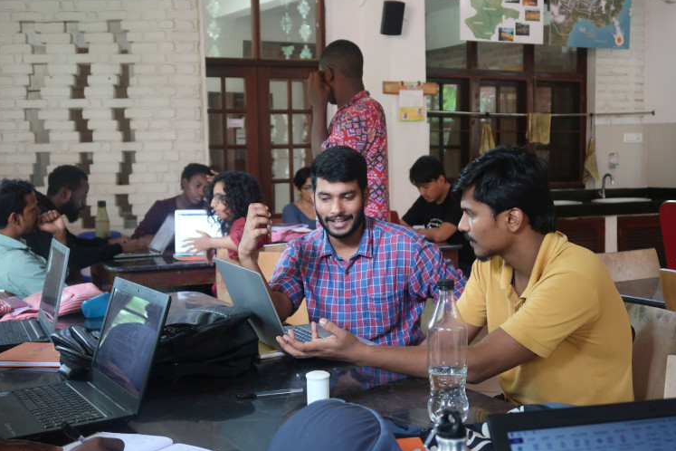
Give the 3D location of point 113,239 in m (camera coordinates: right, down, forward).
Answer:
(-1.60, 0.10, 5.01)

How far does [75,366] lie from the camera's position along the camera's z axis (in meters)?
1.80

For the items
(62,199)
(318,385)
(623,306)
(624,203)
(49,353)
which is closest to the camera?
(318,385)

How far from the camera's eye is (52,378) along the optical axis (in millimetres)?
1866

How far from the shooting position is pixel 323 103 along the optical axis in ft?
11.6

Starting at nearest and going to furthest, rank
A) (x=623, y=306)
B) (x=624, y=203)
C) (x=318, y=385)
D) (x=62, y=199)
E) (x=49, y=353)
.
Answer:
(x=318, y=385), (x=623, y=306), (x=49, y=353), (x=62, y=199), (x=624, y=203)

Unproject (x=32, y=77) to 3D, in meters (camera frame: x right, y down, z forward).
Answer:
(-2.44, -1.18, 5.60)

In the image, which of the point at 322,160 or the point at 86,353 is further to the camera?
the point at 322,160

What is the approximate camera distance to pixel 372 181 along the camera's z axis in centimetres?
328

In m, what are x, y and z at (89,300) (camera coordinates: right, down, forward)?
(-0.95, 0.29, 2.67)

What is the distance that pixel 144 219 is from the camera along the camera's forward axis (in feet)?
18.1

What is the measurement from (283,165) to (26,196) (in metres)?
3.11

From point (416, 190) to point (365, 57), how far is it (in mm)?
1264

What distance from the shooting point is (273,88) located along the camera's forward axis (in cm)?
623

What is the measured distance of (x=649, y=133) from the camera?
772cm

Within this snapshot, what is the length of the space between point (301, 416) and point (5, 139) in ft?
17.6

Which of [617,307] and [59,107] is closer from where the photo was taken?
[617,307]

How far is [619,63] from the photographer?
24.8ft

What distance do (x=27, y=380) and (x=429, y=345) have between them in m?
1.06

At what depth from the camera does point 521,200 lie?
5.72 feet

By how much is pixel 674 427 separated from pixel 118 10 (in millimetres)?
5727

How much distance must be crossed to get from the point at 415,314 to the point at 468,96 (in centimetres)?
505

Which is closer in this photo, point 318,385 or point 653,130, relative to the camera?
point 318,385
